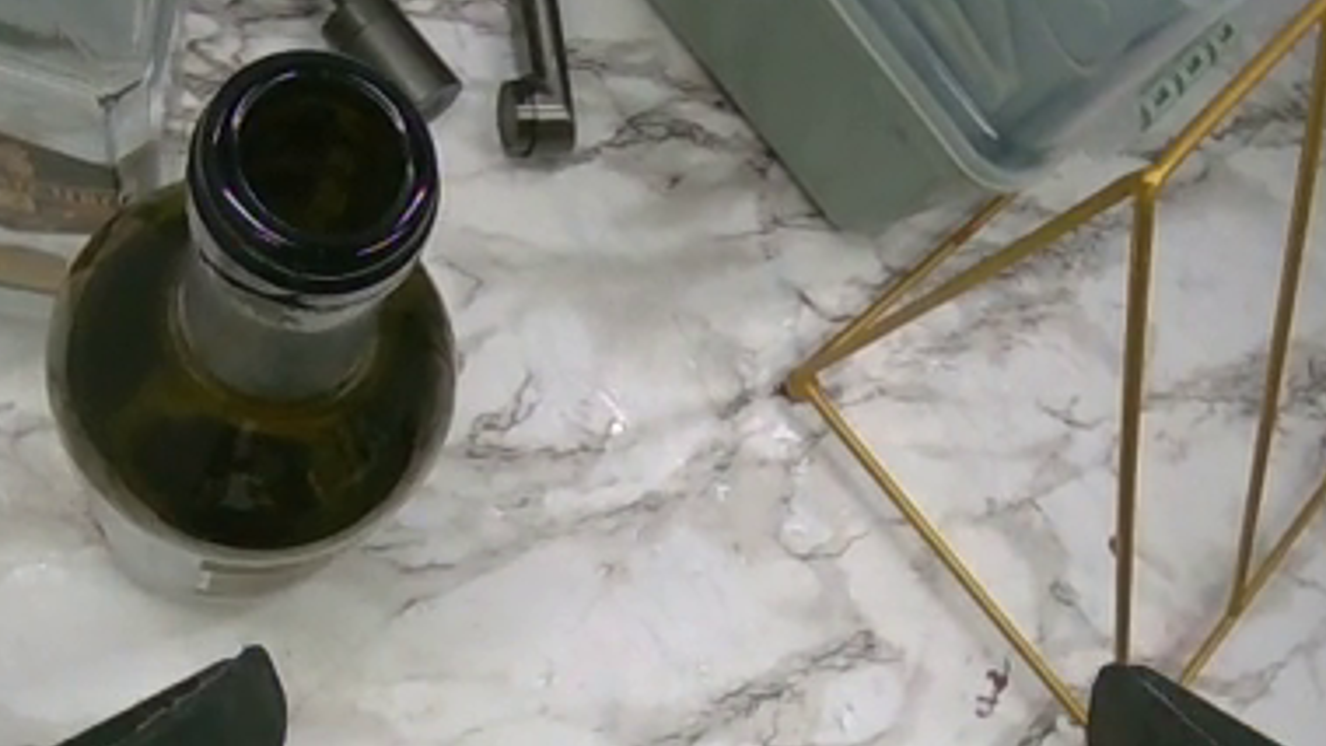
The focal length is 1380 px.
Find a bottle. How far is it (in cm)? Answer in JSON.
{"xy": [250, 334], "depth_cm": 18.2}
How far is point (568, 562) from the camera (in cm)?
46.3
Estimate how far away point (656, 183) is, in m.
0.491
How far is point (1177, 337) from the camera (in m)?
0.576
